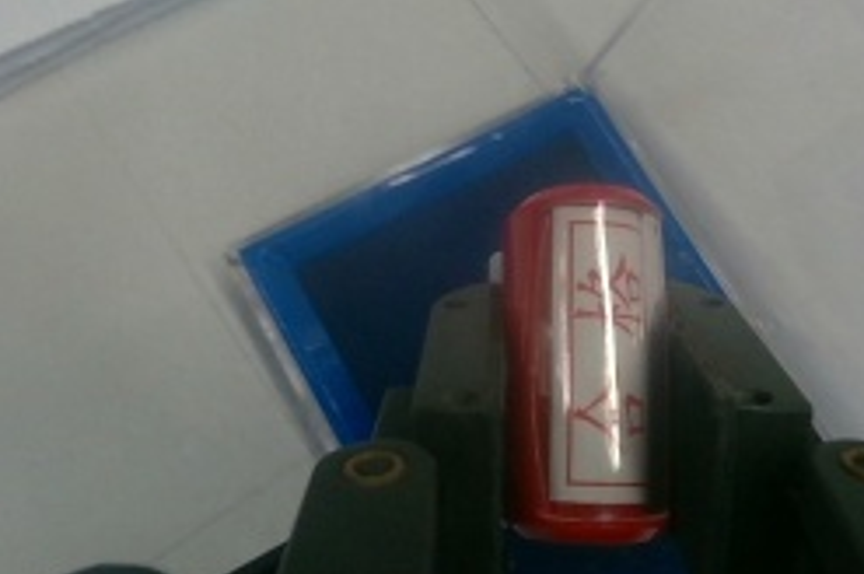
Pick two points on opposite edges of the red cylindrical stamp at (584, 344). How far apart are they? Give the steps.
Real span ≈ 4.4 cm
Opposite edges: (582, 186), (587, 540)
Span in pixels = √((587 − 582)² + (540 − 186)²) = 354 px
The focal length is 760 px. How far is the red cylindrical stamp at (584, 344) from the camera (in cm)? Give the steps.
Depth = focal length × real span ÷ span in pixels = 760 × 4.4 ÷ 354 = 9.4 cm
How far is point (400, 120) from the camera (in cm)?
17.9
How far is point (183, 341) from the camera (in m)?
0.159
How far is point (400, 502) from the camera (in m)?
0.066
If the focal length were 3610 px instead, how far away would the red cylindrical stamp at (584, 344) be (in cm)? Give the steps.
Depth = focal length × real span ÷ span in pixels = 3610 × 4.4 ÷ 354 = 44.9 cm
